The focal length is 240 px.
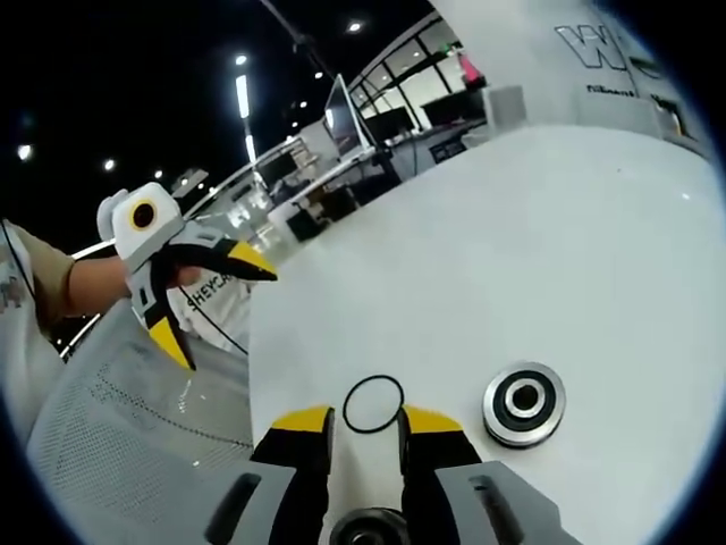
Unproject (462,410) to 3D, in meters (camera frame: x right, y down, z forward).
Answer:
(0.053, 0.067, 0.112)

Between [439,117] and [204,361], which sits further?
[439,117]

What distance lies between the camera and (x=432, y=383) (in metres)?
0.136

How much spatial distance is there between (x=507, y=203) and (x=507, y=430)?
27.8 centimetres

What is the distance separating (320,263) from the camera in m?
0.386

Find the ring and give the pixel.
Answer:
[373, 403]

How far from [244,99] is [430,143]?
2.486 meters

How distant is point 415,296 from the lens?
209 mm

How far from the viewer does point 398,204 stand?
445 millimetres

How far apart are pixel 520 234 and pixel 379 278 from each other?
0.522 feet

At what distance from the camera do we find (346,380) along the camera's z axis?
0.557ft

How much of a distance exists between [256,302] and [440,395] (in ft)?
1.185

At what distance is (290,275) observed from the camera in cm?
41.7

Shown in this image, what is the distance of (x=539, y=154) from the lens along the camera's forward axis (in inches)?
13.96

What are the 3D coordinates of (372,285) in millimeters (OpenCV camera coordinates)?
(7, -4, 257)

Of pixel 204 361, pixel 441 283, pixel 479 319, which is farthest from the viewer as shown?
pixel 204 361

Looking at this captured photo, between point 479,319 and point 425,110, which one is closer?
point 479,319

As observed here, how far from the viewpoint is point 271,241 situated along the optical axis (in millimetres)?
3824
